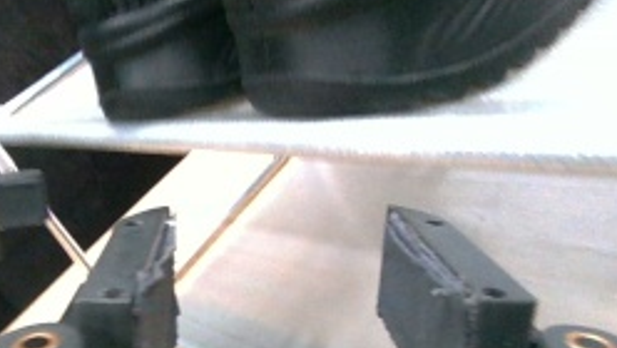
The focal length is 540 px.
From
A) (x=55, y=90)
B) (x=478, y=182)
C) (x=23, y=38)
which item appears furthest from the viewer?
(x=23, y=38)

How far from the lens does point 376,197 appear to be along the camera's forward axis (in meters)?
0.44

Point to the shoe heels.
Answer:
(404, 6)

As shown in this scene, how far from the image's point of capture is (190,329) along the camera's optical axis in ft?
1.31

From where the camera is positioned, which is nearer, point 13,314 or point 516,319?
point 516,319

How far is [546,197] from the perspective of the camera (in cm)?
36.9

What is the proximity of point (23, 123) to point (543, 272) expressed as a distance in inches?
12.39

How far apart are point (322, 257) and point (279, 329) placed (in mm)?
68

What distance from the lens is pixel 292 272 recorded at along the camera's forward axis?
40.7cm

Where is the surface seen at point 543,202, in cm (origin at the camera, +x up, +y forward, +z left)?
(-1.9, 36.7, -14.8)

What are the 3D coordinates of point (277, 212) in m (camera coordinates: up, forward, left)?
(-0.034, 0.478, 0.028)

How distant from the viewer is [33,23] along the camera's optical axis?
1154 mm

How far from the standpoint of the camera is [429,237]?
0.311 ft

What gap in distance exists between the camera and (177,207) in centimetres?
55.5

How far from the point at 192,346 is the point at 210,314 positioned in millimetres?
31

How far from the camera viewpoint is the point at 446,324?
0.08m

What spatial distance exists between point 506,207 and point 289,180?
0.20 meters

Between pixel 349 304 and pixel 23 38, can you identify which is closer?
pixel 349 304
